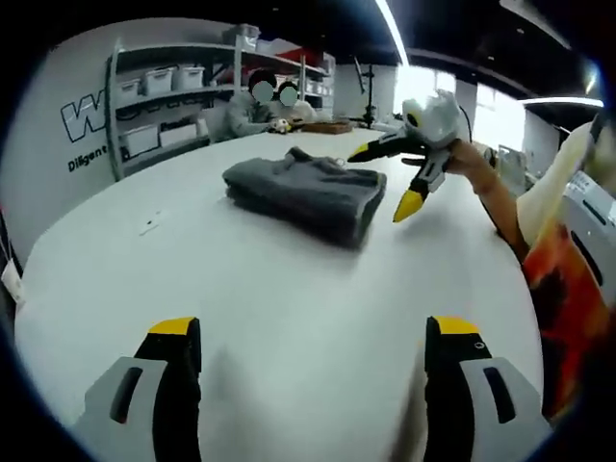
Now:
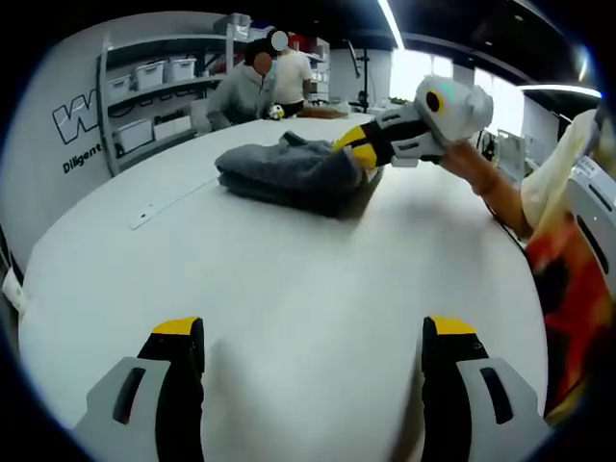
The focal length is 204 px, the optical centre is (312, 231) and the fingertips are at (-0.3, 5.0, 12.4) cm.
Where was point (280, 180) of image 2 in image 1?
[286, 195]
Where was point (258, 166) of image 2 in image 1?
[265, 181]
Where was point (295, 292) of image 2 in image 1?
[299, 302]
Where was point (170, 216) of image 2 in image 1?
[177, 224]
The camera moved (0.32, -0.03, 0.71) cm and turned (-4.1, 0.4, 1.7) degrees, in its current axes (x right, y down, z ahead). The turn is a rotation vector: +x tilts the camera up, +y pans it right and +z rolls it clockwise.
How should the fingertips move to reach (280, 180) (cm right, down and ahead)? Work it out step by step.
Same point in image 1: (286, 195)
Lens distortion: small
Corrected for the turn = (286, 195) rotated by (4.1, -0.4, -1.7) degrees = (283, 181)
Disparity in x = 283 - 280 = 3 px, too small to triangulate
Depth ~ 26.7 cm
Right of the camera = (x - centre x) * depth / focal length = (280 - 312) * 26.7 / 204 = -4.2 cm
Down from the camera = (y - centre y) * depth / focal length = (180 - 231) * 26.7 / 204 = -6.7 cm
From the fingertips = (right, down, depth) - fingertips = (-4.2, -6.7, 26.7) - (-0.3, 5.0, 12.4) = (-3.9, -11.7, 14.3) cm
Is that point where the fingertips would close? no
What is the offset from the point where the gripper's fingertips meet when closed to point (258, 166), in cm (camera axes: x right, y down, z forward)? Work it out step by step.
Same point in image 1: (265, 181)
Lens distortion: small
Corrected for the turn = (265, 181) rotated by (4.1, -0.4, -1.7) degrees = (261, 167)
Disparity in x = 261 - 258 = 3 px, too small to triangulate
Depth ~ 27.6 cm
Right of the camera ~ -7.7 cm
Down from the camera ~ -9.2 cm
From the fingertips = (right, down, depth) - fingertips = (-7.7, -9.2, 27.6) - (-0.3, 5.0, 12.4) = (-7.4, -14.2, 15.2) cm
Is that point where the fingertips would close? no
